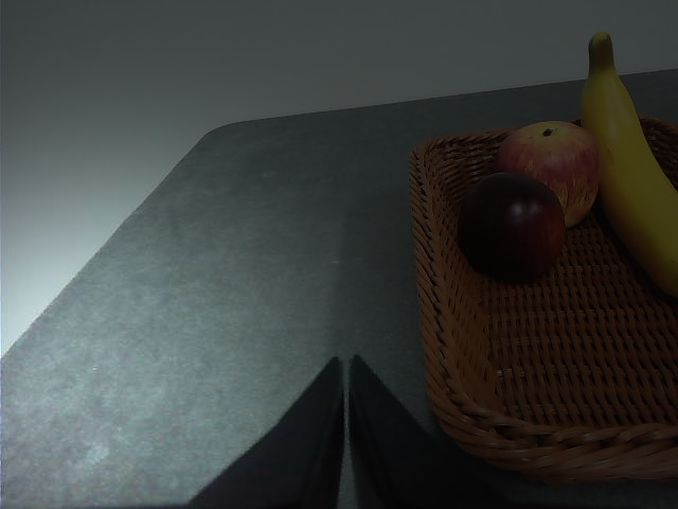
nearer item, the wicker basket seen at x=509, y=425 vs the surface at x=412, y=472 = the surface at x=412, y=472
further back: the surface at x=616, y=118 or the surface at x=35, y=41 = the surface at x=35, y=41
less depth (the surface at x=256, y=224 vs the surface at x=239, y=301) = the surface at x=239, y=301
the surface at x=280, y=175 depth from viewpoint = 54.7 centimeters
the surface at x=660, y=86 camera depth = 60.0 centimeters
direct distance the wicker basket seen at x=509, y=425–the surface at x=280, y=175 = 42.7 centimeters
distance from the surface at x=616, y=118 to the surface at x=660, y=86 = 36.6 centimeters
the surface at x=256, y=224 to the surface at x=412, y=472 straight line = 39.9 centimeters
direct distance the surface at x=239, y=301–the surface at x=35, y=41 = 59.6 centimeters
